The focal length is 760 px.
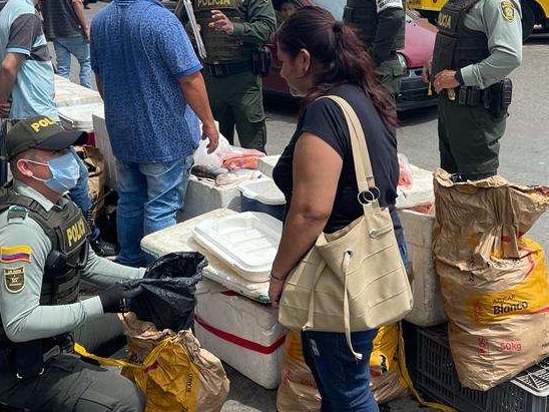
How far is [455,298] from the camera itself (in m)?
3.03

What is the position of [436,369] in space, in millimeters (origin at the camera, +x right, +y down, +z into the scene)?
(700, 705, 3292)

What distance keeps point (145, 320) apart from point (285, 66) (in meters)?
1.20

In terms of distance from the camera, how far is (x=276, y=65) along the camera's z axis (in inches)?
298

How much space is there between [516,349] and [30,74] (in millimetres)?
3044

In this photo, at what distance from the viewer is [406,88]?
8.23m

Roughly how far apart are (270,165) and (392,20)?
148 cm

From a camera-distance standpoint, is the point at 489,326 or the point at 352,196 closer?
the point at 352,196

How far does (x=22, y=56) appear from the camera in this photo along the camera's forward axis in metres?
4.33

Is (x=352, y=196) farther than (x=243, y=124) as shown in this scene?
No

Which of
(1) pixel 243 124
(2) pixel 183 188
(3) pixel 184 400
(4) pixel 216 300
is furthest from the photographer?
(1) pixel 243 124

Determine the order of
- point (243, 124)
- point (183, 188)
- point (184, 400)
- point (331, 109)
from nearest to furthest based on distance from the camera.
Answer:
point (331, 109) < point (184, 400) < point (183, 188) < point (243, 124)

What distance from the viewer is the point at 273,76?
8744 mm

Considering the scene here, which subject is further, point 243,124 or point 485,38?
point 243,124

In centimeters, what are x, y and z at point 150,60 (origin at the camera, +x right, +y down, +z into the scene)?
(-63, -75, 392)

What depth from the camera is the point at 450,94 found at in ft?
13.3

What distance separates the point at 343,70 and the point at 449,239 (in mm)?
948

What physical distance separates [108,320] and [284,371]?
99 cm

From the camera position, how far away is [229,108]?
18.0 ft

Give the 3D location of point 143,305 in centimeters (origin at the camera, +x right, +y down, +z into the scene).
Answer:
(-50, 38, 297)

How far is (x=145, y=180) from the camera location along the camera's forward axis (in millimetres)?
4231

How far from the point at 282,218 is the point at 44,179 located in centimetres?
149

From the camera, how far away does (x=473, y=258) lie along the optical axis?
2.99 m
